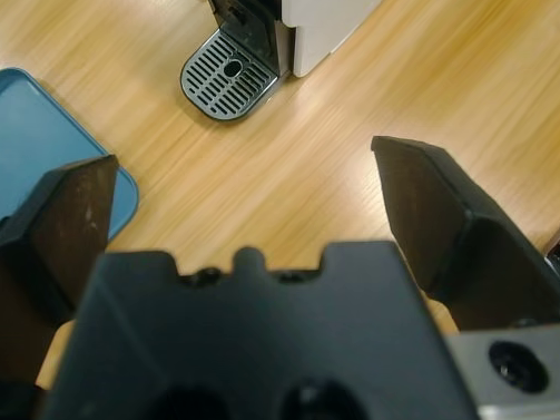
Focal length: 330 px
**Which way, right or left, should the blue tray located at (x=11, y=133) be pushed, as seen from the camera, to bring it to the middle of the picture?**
Right.

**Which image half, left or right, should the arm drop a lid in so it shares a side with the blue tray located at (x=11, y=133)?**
Left.

